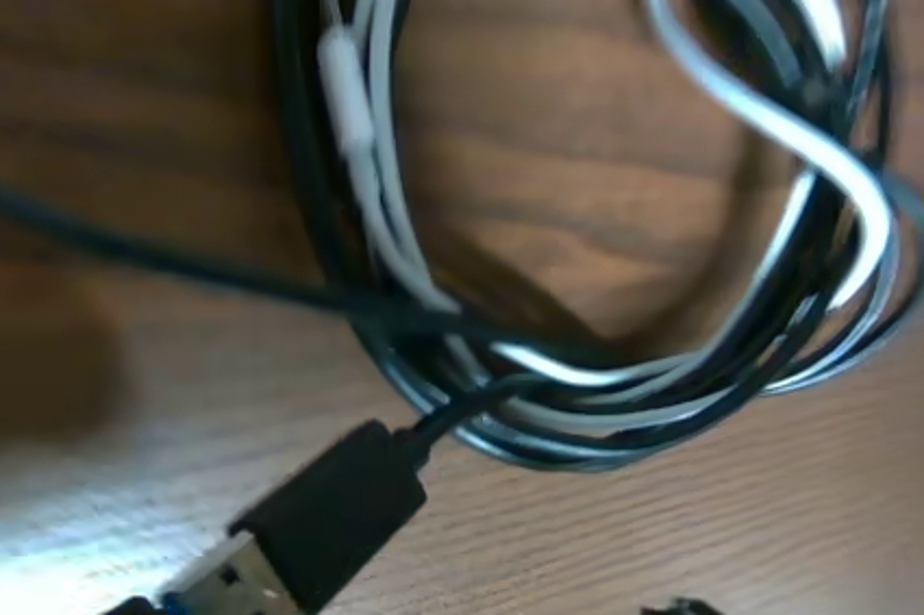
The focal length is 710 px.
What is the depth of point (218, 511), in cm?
13.3
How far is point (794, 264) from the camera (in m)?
0.166
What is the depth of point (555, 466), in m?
0.158
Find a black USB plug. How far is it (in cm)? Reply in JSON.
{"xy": [264, 583], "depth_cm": 8.6}
